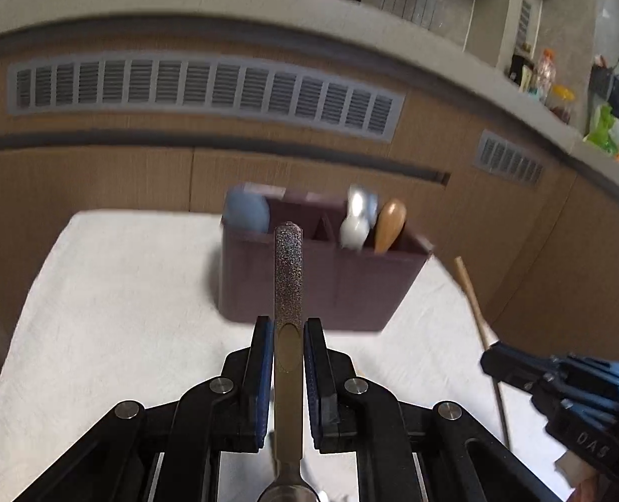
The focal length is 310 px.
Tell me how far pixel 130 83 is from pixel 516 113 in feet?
2.110

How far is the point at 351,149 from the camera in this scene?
44.4cm

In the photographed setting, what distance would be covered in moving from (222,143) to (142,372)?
0.310 meters

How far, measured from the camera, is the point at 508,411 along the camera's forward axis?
257 millimetres

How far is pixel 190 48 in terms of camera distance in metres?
0.299

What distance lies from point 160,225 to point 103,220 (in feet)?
0.279

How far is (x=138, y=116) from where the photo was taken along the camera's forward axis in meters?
0.328

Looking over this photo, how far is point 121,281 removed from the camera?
28.2 cm

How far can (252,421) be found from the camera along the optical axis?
2.76 inches

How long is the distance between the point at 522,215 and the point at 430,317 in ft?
1.734

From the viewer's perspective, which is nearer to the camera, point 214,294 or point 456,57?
point 214,294

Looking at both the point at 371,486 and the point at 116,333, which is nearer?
the point at 371,486

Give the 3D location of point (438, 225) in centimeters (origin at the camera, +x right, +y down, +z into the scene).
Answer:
(26.4, -5.0, 58.7)

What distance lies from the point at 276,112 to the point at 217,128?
0.271 ft

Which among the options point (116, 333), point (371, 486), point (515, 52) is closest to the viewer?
point (371, 486)

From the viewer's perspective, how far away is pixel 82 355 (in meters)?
0.199

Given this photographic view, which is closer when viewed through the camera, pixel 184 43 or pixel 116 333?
pixel 116 333

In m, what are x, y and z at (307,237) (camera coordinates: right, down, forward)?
(-0.002, -0.014, 0.321)

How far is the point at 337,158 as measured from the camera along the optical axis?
456mm

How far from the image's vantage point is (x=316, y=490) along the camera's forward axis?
17.2cm

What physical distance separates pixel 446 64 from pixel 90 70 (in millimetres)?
499

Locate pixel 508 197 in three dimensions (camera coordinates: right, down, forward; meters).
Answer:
(0.466, -0.120, 0.604)

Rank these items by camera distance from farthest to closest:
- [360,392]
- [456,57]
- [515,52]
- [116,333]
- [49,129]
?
[515,52], [456,57], [49,129], [116,333], [360,392]
